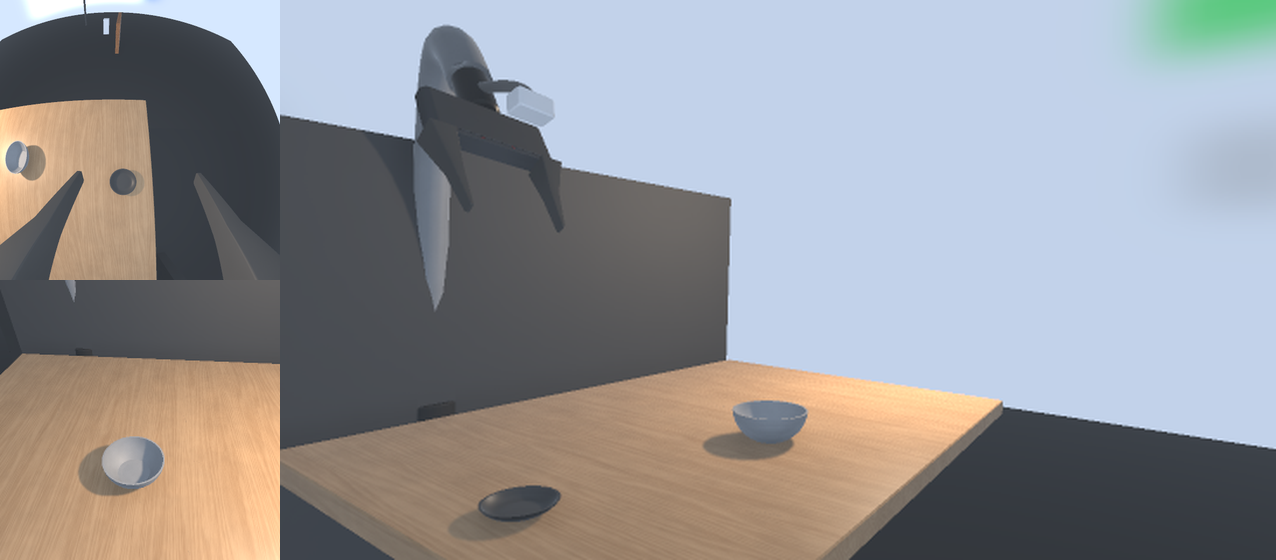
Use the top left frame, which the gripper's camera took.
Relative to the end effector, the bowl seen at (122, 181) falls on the left.
